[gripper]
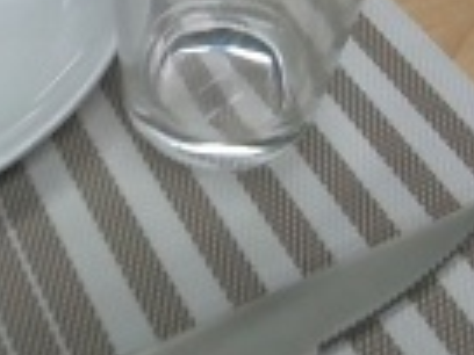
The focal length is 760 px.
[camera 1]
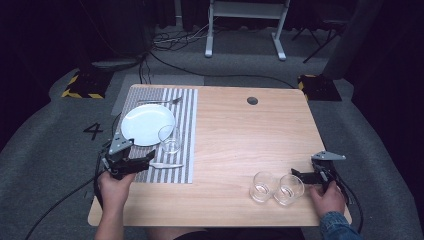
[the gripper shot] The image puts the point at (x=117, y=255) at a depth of 8.6 inches.
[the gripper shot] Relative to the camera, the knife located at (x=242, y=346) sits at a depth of 8.1 inches.
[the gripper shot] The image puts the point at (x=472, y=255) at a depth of 9.2 inches.
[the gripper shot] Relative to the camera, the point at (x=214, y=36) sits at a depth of 7.4 inches.
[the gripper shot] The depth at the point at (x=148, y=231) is 8.8 inches.
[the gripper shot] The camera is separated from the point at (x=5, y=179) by 9.0 inches.
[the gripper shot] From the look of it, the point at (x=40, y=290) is 8.3 inches from the camera.
